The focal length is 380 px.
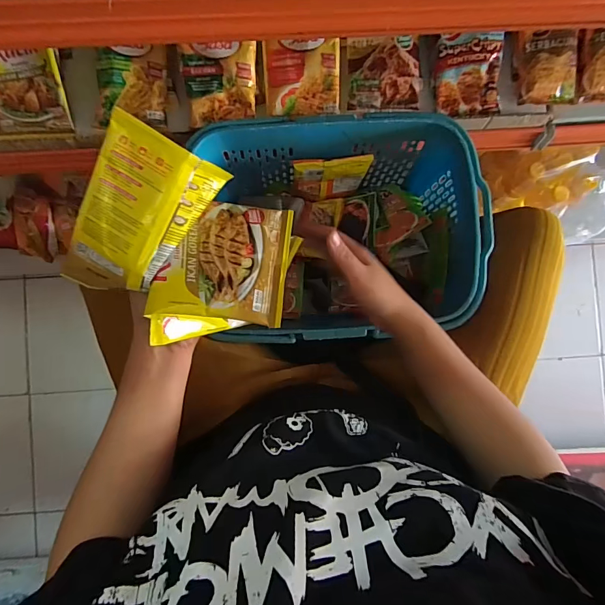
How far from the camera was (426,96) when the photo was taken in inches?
21.63

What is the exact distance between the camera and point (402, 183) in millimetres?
666

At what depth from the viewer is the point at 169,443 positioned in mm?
360

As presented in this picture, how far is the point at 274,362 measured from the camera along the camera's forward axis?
0.48 meters

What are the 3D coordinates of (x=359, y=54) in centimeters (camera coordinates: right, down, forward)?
(7.8, -33.8, 52.4)

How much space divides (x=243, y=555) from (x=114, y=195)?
247 mm

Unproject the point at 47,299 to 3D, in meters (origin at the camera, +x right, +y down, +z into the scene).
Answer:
(-0.701, -0.008, 1.059)

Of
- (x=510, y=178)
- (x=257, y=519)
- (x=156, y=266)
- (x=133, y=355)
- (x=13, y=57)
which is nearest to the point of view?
(x=257, y=519)

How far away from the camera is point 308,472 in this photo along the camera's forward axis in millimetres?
300

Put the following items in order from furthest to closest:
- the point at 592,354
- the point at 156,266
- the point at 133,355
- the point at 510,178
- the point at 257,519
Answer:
the point at 592,354 → the point at 510,178 → the point at 133,355 → the point at 156,266 → the point at 257,519

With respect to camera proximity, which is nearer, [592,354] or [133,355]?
[133,355]

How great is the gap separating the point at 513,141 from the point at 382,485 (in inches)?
21.80

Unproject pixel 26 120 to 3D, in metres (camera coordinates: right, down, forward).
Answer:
(-0.372, -0.245, 0.519)

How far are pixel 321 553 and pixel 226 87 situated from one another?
521 millimetres

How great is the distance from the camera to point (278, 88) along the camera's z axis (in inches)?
20.20

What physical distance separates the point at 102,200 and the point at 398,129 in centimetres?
39.5

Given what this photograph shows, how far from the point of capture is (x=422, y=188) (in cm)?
63.1

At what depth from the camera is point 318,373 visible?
484 mm

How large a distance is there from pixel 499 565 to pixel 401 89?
536mm

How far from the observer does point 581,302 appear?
103.8 cm

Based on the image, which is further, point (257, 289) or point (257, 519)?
point (257, 289)

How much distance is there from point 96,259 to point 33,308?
92.9cm
